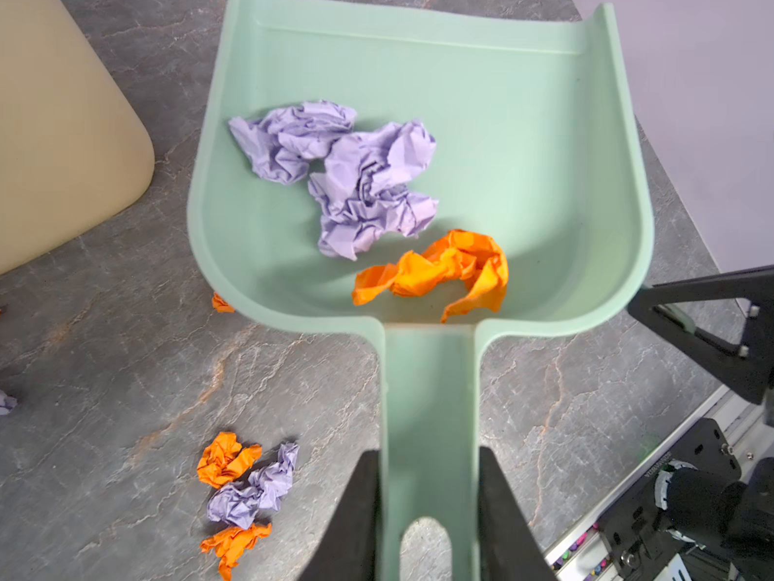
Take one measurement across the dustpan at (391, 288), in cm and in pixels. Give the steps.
Real size: about 11.8 cm
Edge pixels: (210, 282), (632, 296)
Apparent size = sqrt((632 - 210)^2 + (296 - 282)^2) = 422 px
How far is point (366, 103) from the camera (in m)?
0.133
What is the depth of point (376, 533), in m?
0.064
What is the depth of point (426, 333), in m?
0.087
